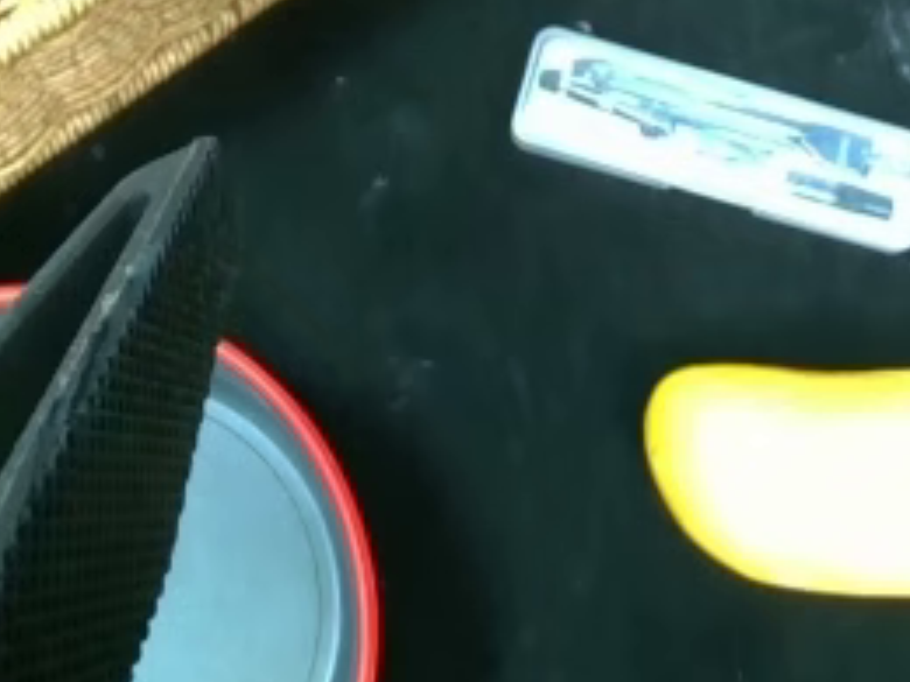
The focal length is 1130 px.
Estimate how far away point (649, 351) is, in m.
0.32
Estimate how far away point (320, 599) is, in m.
0.29
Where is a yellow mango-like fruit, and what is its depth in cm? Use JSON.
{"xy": [876, 477], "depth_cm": 27.7}
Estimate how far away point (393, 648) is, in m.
0.29
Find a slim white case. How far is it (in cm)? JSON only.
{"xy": [729, 141], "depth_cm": 33.2}
